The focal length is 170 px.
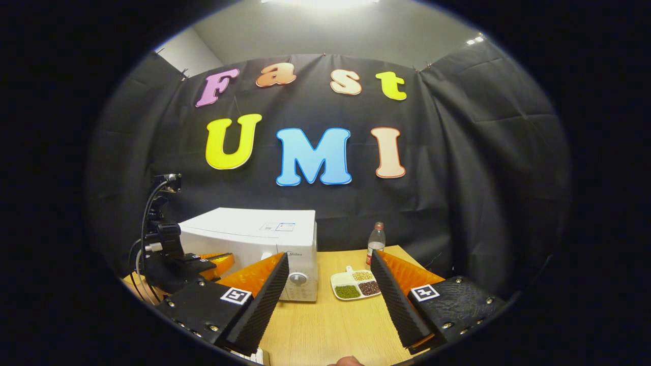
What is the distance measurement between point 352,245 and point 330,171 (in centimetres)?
42.2

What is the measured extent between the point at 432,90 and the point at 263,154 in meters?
1.131

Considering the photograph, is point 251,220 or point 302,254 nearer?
point 302,254

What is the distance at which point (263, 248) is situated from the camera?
0.314 m

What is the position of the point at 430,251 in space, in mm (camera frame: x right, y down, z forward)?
(581, 420, 721)

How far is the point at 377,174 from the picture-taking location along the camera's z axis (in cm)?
76.1

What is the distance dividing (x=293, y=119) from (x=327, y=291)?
820 mm

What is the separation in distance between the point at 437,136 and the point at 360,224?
2.383ft

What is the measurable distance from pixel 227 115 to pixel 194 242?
725mm

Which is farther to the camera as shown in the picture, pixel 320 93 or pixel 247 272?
pixel 320 93

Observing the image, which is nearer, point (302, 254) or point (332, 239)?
point (302, 254)

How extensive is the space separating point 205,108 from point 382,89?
1068 mm

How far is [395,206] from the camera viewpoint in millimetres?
764

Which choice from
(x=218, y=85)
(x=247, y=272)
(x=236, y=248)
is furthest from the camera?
(x=218, y=85)

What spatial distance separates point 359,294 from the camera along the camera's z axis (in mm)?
373

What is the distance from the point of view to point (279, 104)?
0.712 meters

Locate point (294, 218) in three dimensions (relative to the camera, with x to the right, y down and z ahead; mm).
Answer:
(-107, 119, 510)

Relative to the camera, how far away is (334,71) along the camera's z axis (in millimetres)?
753

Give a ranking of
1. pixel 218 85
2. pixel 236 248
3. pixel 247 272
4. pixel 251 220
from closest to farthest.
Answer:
pixel 247 272, pixel 236 248, pixel 251 220, pixel 218 85

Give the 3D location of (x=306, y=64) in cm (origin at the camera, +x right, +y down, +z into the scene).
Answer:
(-13.1, -85.4, 73.6)

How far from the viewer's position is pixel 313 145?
28.79 inches

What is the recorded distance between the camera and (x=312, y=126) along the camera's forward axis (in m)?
0.731

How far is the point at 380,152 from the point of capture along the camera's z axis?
765mm
